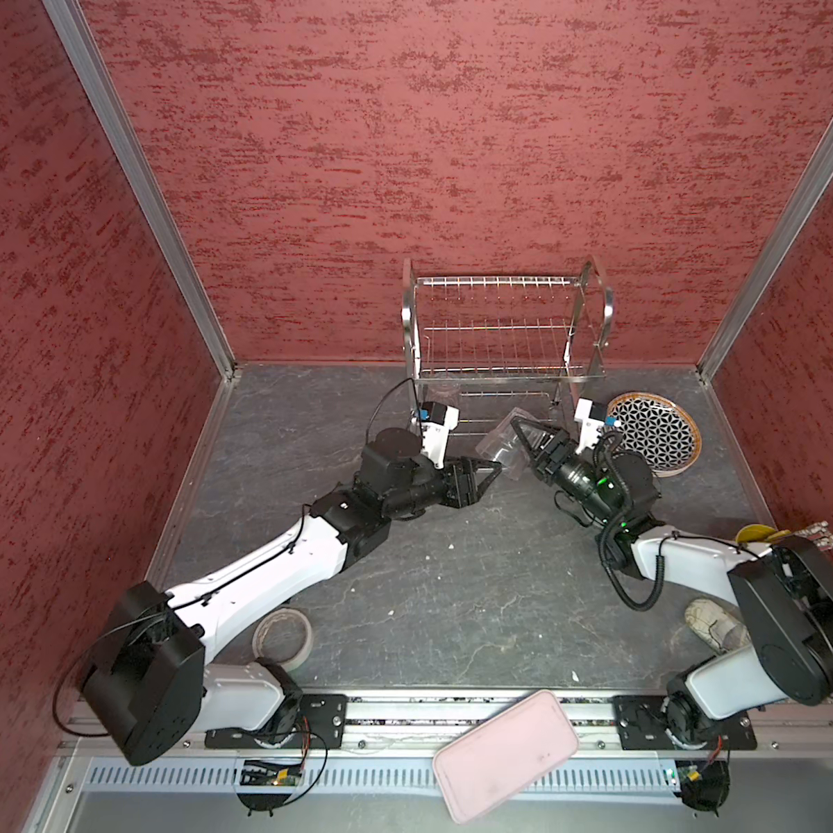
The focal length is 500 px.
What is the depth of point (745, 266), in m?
1.055
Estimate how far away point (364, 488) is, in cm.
61.8
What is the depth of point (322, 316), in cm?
115.2
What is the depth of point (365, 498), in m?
0.623
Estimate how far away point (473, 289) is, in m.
1.128
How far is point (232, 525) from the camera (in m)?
0.966
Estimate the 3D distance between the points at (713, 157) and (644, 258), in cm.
20.9
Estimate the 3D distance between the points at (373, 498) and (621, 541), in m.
0.341
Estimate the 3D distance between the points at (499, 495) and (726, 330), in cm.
66.3
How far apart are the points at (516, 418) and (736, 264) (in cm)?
65.5
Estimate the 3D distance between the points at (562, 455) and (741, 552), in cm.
25.9
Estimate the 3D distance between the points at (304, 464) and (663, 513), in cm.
73.3
